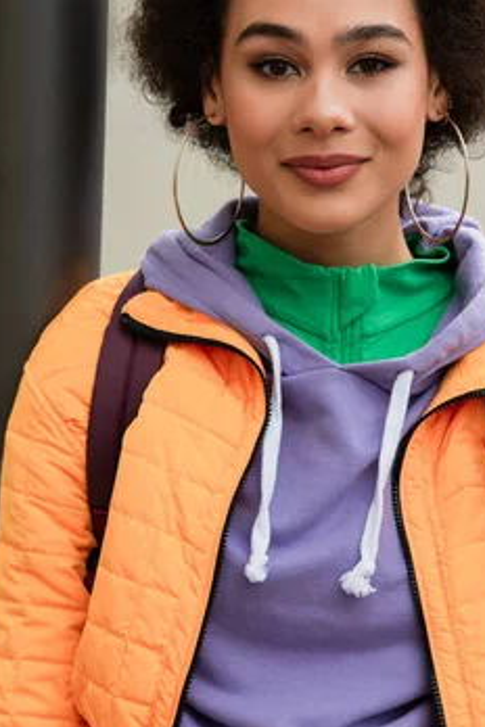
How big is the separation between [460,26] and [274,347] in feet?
1.43

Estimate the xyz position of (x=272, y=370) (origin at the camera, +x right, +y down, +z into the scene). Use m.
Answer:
(0.03, 0.01, 3.13)

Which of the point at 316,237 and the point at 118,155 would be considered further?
the point at 118,155

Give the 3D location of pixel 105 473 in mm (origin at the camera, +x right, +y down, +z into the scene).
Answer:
(-136, 109, 3172)

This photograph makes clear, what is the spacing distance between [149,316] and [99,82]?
1.91 feet

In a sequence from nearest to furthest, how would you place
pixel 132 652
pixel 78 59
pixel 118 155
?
1. pixel 132 652
2. pixel 78 59
3. pixel 118 155

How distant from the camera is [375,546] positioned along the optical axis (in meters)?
3.02

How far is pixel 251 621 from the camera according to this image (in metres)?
3.06

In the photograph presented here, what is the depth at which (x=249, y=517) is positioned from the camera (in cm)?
309

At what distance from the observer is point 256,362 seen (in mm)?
3116

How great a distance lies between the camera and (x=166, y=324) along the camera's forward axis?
3184 mm

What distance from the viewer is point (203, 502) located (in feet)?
10.1

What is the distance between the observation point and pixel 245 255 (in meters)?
3.36

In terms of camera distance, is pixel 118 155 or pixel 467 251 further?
pixel 118 155

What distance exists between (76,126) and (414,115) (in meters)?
0.56

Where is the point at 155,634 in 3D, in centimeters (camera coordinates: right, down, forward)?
(-8, 26, 304)

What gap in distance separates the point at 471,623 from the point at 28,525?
467mm

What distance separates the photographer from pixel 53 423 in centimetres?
319

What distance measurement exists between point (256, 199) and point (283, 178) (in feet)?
1.15

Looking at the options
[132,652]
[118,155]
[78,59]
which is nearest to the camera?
[132,652]

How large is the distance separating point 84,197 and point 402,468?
2.56 ft

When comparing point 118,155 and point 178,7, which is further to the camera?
point 118,155

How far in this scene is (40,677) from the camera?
3.20 meters
